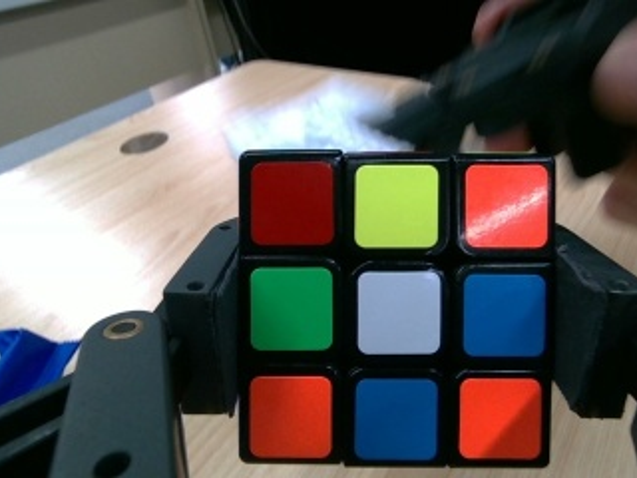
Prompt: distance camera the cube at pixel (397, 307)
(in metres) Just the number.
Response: 0.081

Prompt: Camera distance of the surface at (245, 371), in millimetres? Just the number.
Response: 84

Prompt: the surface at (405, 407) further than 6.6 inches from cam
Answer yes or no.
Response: No

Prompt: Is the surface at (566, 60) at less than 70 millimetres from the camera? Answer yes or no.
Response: No

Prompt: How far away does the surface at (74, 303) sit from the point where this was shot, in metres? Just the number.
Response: 0.273

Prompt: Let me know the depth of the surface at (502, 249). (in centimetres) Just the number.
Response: 8.0

